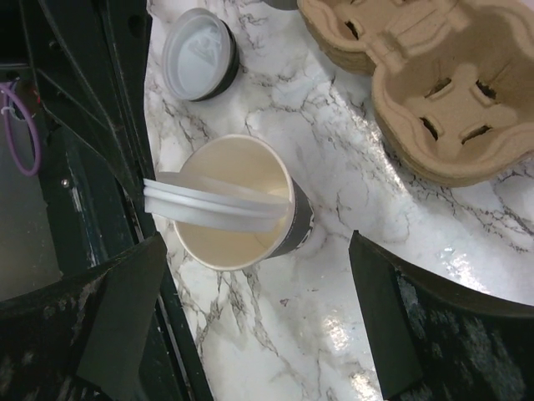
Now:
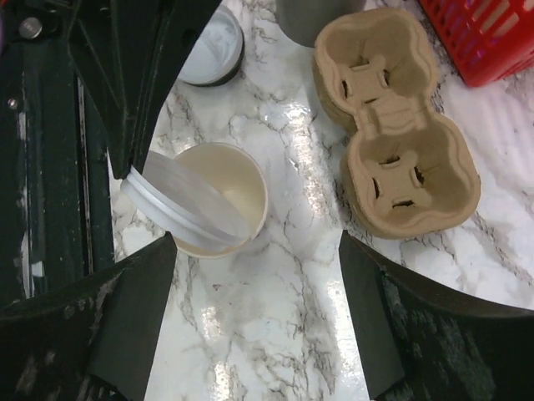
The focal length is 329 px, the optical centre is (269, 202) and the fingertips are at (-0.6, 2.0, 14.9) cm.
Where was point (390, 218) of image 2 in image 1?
[460, 157]
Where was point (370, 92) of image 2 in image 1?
[383, 19]
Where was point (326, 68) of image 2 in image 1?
[314, 13]
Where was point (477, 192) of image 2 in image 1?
out of view
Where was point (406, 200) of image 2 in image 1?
[478, 127]
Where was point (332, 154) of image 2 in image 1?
[366, 110]
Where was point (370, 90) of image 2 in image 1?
[383, 17]
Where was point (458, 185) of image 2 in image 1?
out of view
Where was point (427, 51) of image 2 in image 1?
out of view
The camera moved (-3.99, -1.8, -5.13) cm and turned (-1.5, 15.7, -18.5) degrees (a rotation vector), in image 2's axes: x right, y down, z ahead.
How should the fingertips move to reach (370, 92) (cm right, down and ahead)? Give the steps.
In image 1: (383, 19)
Lens distortion: small
Without the rotation = (383, 19) rotated by (1.5, -15.7, 18.5) degrees = (340, 51)
Parallax in y = 51 - 92 = -41 px
Pixels from centre = 51 - 202 = -151 px
Depth = (focal length × move down - pixels from centre × move ahead) / parallax = (329 × (-1.8) - (-151) × (-5.13)) / (-41) = (-592.2 - 774.63) / (-41) = -1366.83 / (-41) = 33.3 cm
Right of the camera = (x - centre x) × depth / focal length = (370 - 269) × 33.3 / 329 = 10.2 cm
Down from the camera = (y - centre y) × depth / focal length = (92 - 202) × 33.3 / 329 = -11.1 cm
Offset = (right, down, depth) - fingertips = (10.2, -11.1, 33.3) - (-0.6, 2.0, 14.9) = (10.8, -13.1, 18.4) cm
Between the fingers? no
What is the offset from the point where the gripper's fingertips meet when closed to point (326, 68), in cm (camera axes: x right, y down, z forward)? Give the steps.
In image 1: (314, 13)
Lens distortion: small
Without the rotation = (314, 13) rotated by (1.5, -15.7, 18.5) degrees = (284, 16)
Parallax in y = 16 - 68 = -52 px
Pixels from centre = 16 - 202 = -186 px
Depth = (focal length × move down - pixels from centre × move ahead) / parallax = (329 × (-1.8) - (-186) × (-5.13)) / (-52) = (-592.2 - 954.18) / (-52) = -1546.38 / (-52) = 29.7 cm
Right of the camera = (x - centre x) × depth / focal length = (326 - 269) × 29.7 / 329 = 5.1 cm
Down from the camera = (y - centre y) × depth / focal length = (68 - 202) × 29.7 / 329 = -12.1 cm
Offset = (right, down, depth) - fingertips = (5.1, -12.1, 29.7) - (-0.6, 2.0, 14.9) = (5.7, -14.1, 14.8) cm
Between the fingers? no
